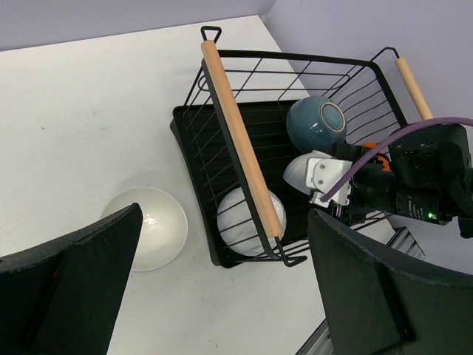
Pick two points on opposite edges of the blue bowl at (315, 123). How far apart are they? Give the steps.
Real span ≈ 12.2 cm
Edges: (287, 124), (346, 124)
Apparent span = 346 - 287 = 59 px
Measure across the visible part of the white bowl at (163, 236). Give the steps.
Real span ≈ 11.7 cm
Edges: (128, 189), (170, 261)
Apparent span = sqrt((170 - 128)^2 + (261 - 189)^2) = 83 px
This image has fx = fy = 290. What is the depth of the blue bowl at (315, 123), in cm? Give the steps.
Depth = focal length * real span / apparent span = 290 * 12.2 / 59 = 60.0 cm
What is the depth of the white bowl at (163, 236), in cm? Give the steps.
Depth = focal length * real span / apparent span = 290 * 11.7 / 83 = 40.9 cm
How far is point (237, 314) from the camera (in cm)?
49.6
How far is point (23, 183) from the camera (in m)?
0.416
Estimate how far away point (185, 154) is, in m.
0.509
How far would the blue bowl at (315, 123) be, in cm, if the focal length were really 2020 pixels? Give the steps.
Depth = focal length * real span / apparent span = 2020 * 12.2 / 59 = 417.7 cm
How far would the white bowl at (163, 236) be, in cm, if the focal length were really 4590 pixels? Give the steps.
Depth = focal length * real span / apparent span = 4590 * 11.7 / 83 = 647.0 cm
